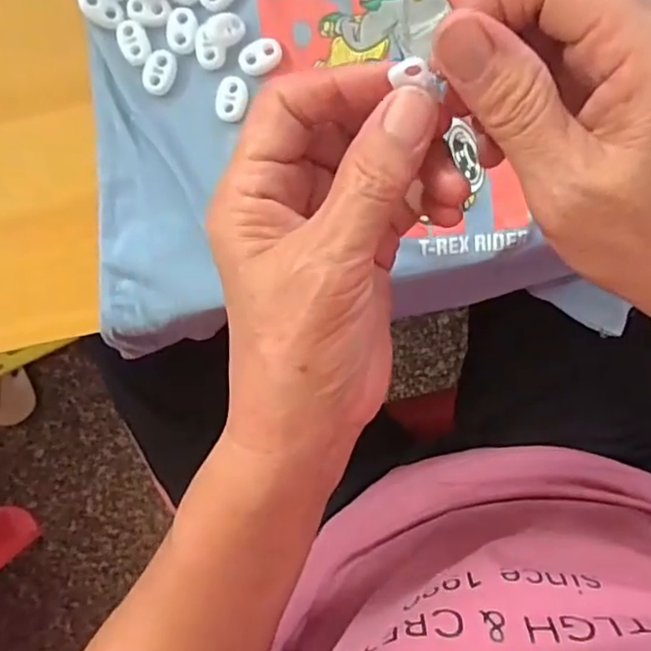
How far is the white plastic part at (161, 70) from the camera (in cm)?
32.0
